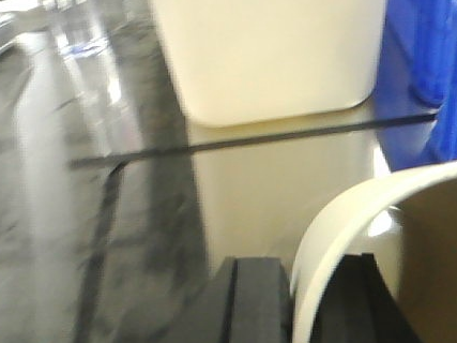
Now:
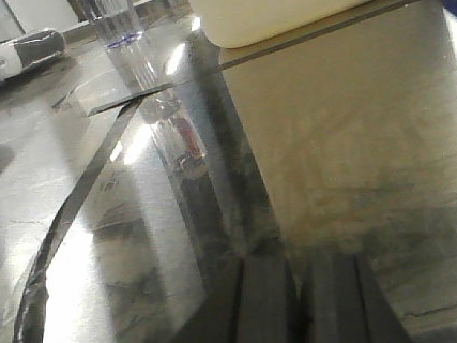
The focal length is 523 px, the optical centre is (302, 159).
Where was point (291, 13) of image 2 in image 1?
[260, 111]
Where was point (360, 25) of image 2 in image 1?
[313, 142]
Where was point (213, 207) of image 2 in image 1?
hidden
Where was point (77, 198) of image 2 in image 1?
[90, 288]
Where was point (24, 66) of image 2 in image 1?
out of view
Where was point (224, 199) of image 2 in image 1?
hidden
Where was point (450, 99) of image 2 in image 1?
hidden
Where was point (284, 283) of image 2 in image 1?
on the gripper
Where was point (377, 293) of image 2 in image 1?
on the gripper
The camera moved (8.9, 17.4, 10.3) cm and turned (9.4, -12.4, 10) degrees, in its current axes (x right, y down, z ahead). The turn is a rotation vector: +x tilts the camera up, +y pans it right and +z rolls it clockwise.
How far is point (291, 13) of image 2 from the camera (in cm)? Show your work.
In image 1: (260, 111)
Lens distortion: small
With the camera's turn undone = (260, 111) rotated by (-9.4, 12.4, -10) degrees = (373, 195)
Parallax in y = 195 − 13 = 182 px
Pixels from centre = 195 − 159 = 36 px
Depth = (focal length × move down − pixels from centre × move ahead) ÷ parallax = (523 × 17.4 − 36 × 10.3) ÷ 182 = (9100.2 − 370.8) ÷ 182 = 8729.4 ÷ 182 = 48.0 cm
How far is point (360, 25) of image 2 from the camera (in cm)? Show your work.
In image 1: (313, 142)
Lens distortion: small
With the camera's turn undone = (313, 142) rotated by (-9.4, 12.4, -10) degrees = (433, 217)
Parallax in y = 217 − 25 = 192 px
Pixels from centre = 217 − 159 = 58 px
Depth = (focal length × move down − pixels from centre × move ahead) ÷ parallax = (523 × 17.4 − 58 × 10.3) ÷ 192 = (9100.2 − 597.4) ÷ 192 = 8502.8 ÷ 192 = 44.3 cm
